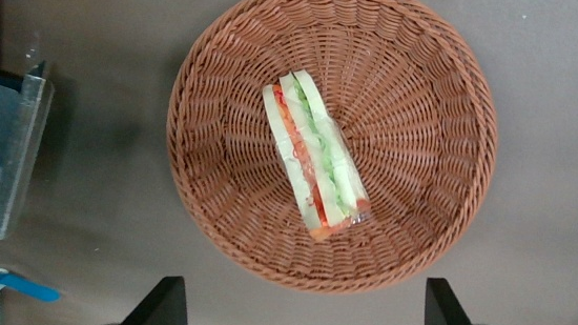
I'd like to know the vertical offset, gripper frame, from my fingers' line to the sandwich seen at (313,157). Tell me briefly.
2.2 centimeters up in the wrist view.
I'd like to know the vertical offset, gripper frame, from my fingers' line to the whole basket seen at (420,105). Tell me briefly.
5.9 centimeters up in the wrist view.
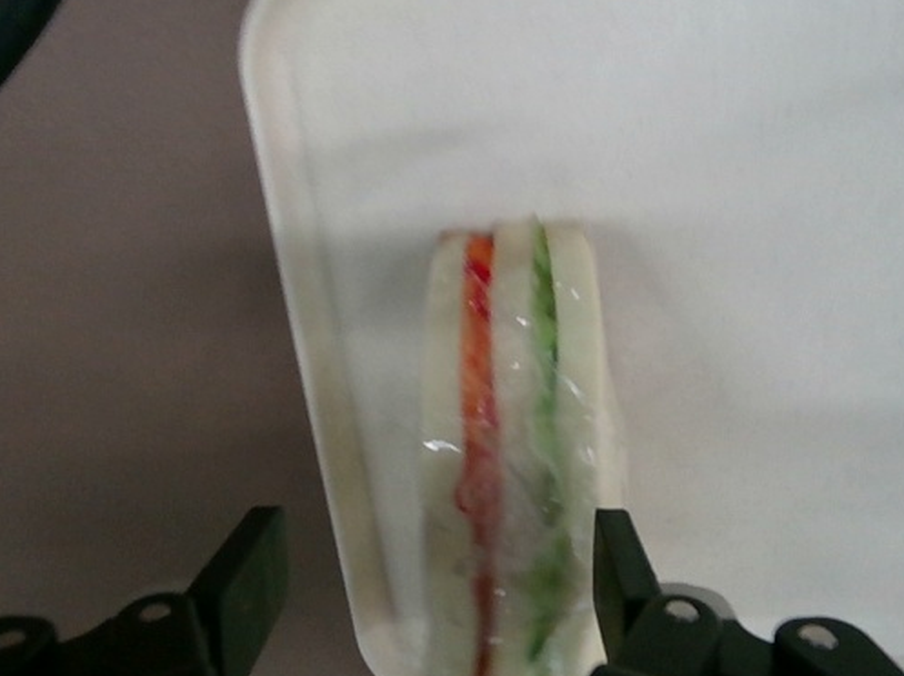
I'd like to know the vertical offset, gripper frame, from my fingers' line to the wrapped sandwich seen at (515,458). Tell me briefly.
1.6 centimeters up in the wrist view.
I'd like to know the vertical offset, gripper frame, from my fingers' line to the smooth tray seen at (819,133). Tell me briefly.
9.4 centimeters up in the wrist view.
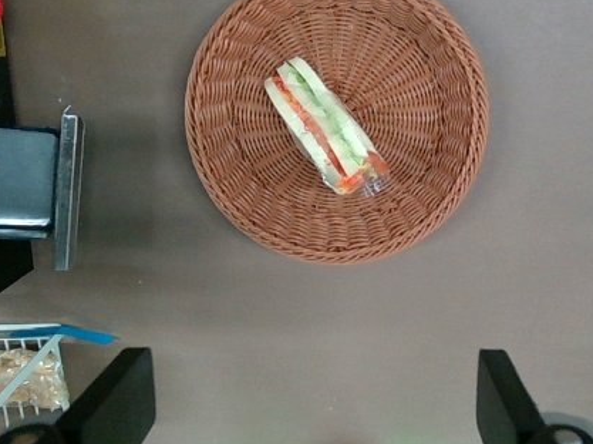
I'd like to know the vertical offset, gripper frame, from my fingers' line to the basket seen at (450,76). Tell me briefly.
9.1 centimeters up in the wrist view.
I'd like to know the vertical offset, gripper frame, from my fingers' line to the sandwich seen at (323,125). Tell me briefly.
4.5 centimeters up in the wrist view.
